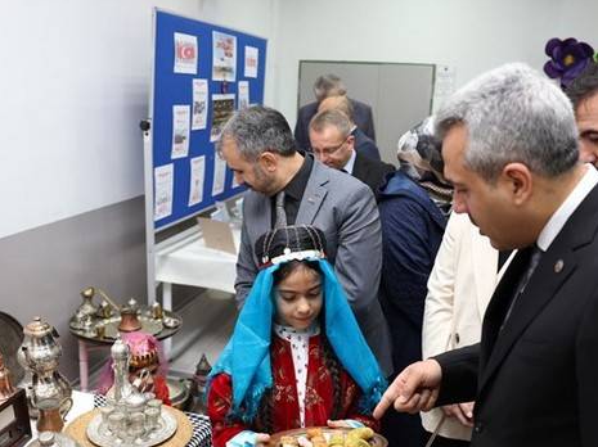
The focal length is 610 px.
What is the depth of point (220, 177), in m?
4.201
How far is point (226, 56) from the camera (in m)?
4.008
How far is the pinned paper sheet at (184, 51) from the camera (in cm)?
343.0
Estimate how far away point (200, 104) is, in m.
3.701
